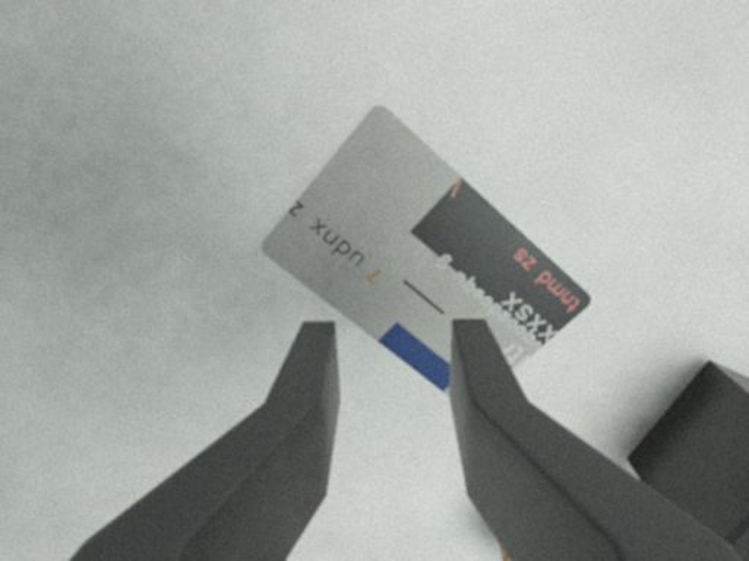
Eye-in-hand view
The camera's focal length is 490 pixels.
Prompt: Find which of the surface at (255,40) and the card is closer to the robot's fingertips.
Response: card

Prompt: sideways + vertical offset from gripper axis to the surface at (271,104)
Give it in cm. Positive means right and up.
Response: -3.3, 5.1

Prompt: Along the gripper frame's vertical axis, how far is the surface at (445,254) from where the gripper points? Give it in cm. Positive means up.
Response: 1.0

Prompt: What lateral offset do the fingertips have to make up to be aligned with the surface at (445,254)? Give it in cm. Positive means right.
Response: 1.5

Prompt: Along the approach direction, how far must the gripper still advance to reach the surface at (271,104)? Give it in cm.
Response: 4.3

